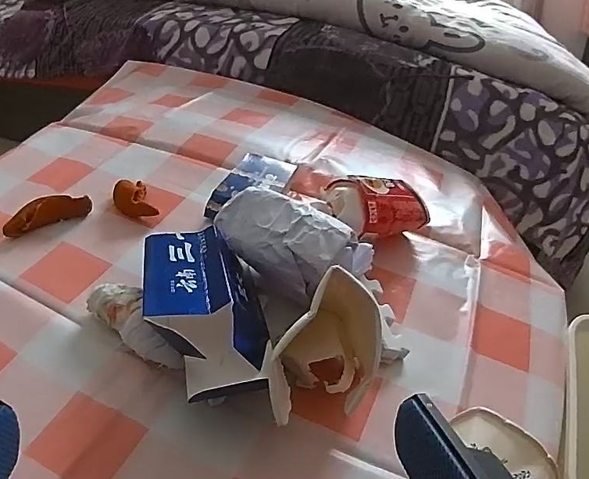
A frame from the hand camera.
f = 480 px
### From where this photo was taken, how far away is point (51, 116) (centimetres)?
96.7 cm

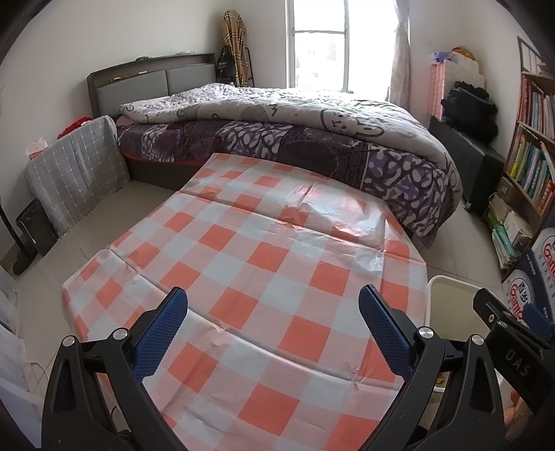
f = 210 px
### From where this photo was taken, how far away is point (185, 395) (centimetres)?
20.0 cm

